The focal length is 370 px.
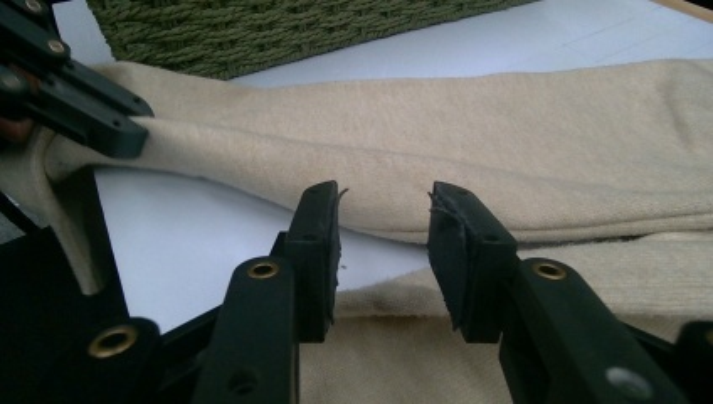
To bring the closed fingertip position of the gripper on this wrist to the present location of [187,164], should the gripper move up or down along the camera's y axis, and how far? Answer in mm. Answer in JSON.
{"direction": "up", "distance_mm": 24}

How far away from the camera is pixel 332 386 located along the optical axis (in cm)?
12.4

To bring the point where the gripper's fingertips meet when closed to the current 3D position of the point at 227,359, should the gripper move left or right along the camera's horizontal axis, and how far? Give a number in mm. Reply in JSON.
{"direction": "left", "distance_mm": 27}

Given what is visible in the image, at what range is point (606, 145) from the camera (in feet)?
0.706

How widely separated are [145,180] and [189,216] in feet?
0.122

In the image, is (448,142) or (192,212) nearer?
(192,212)

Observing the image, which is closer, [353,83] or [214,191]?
[214,191]

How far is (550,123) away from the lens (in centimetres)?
22.7

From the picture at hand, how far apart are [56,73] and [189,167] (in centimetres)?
6.2

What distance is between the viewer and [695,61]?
283mm

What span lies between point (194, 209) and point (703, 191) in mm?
253

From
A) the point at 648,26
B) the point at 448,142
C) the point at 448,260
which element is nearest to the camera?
the point at 448,260

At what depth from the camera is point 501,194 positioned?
0.554ft

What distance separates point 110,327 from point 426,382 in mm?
104

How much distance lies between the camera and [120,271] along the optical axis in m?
0.156

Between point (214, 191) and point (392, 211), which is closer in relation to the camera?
point (392, 211)

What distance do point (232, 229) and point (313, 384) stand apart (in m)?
0.081

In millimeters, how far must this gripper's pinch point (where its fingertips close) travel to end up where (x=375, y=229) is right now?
55

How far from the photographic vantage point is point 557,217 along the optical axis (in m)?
0.163

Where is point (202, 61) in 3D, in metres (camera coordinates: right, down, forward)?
(-0.098, -0.090, 0.234)

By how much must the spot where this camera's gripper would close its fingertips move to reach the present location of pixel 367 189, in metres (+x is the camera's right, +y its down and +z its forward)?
(-0.004, -0.012, 0.054)

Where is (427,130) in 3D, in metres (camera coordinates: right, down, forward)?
(0.043, -0.042, 0.218)

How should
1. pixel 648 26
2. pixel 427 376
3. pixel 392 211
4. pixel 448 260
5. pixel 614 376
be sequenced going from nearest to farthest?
pixel 614 376 → pixel 448 260 → pixel 427 376 → pixel 392 211 → pixel 648 26

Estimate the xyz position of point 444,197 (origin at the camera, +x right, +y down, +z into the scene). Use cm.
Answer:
(2.3, -0.1, 9.6)

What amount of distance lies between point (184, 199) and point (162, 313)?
0.060 m

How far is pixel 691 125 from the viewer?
230mm

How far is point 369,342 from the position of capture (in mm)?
137
